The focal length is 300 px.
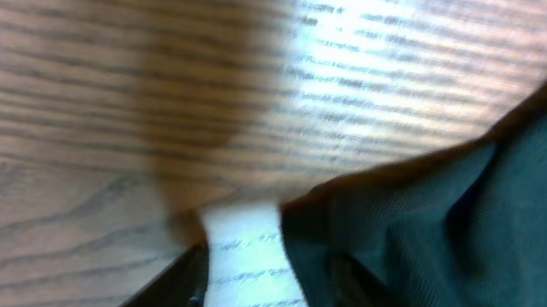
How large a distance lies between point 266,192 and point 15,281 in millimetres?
85

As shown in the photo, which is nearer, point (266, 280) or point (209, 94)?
point (209, 94)

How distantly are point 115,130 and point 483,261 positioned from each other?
121 mm

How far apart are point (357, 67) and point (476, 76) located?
35mm

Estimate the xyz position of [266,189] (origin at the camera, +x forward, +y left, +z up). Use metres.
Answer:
(0.090, 0.002, -0.011)

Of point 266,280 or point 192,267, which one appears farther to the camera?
point 266,280

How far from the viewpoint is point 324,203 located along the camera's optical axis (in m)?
0.093

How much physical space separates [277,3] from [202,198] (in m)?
0.057

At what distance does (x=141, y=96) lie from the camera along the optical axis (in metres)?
0.078

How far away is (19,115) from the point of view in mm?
76

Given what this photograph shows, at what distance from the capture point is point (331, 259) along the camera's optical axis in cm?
9.1

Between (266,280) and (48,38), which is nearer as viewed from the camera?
(48,38)

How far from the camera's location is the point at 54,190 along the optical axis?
0.275ft

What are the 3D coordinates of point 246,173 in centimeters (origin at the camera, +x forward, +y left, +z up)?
(8.7, 0.8, -0.6)

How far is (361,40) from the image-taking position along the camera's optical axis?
78mm

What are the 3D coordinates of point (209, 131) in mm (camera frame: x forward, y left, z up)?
(82, 18, 6)

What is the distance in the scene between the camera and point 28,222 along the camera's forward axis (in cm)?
8.6

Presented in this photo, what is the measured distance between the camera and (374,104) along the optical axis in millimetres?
84

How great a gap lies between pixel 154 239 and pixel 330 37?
79 millimetres

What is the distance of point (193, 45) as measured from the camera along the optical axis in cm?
7.5

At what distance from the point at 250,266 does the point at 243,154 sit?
39 millimetres
